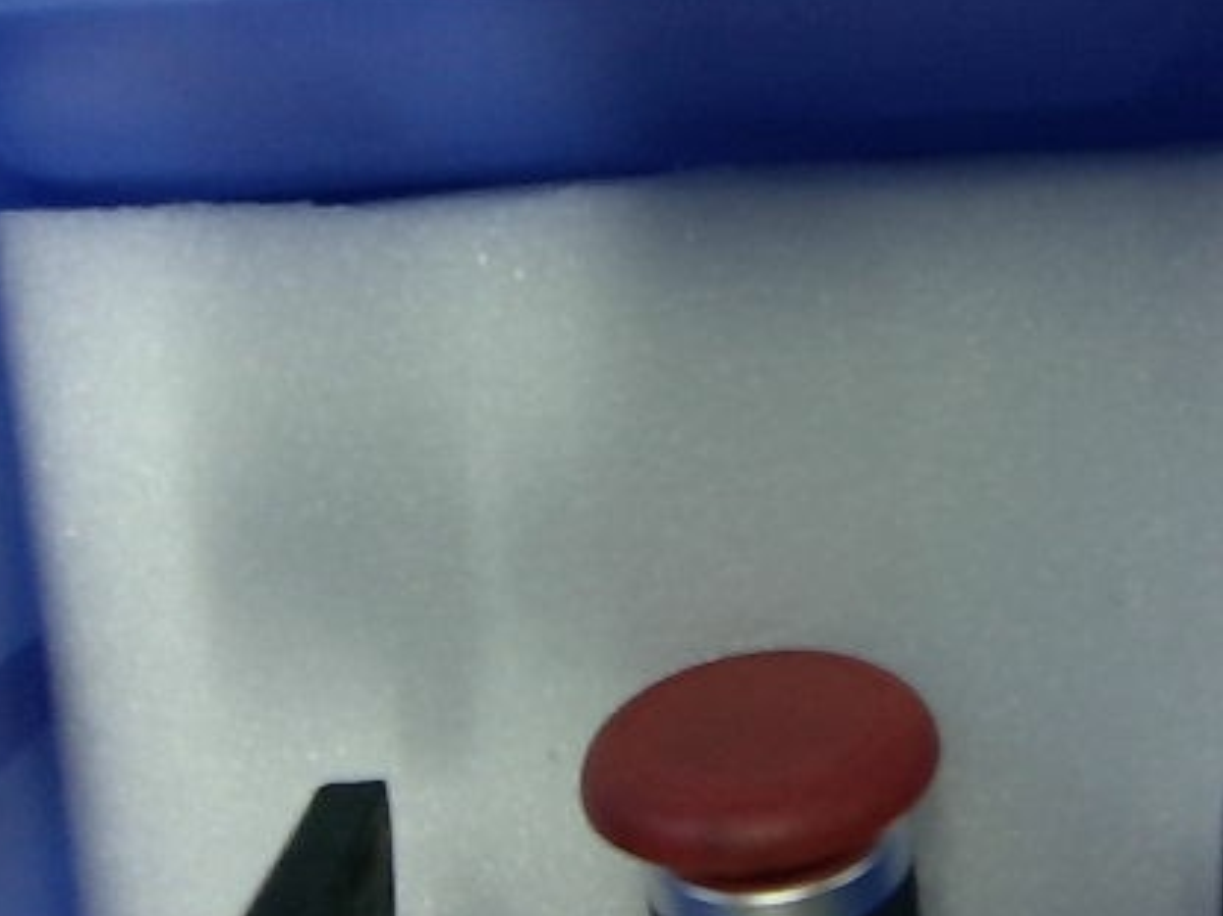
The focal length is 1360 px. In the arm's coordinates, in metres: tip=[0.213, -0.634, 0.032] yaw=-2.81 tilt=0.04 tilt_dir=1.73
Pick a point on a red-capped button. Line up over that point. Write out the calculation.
Red-capped button: pixel (764, 764)
Going straight down, the gripper lands at: (820, 806)
Gap right in the image ≈ -0.006 m
Gap up in the image ≈ 0.004 m
Image right, in the arm's axes = (cos(yaw), sin(yaw)) = (cos(-2.81), sin(-2.81)) = (-0.946, -0.326)
Image up, in the arm's axes = (-sin(yaw), cos(yaw)) = (0.326, -0.946)
Move = gap right × image right + gap up × image up = -0.006 × (-0.946, -0.326) + 0.004 × (0.326, -0.946) = (0.007, -0.002) m
Target = tip + move = (0.213, -0.634) + (0.007, -0.002) = (0.220, -0.636) m
Distance to move = √(0.007² + (-0.002)²) = 0.007 m
Lined up before moving (within 0.02 m)? 0.007 < 0.02, so yes
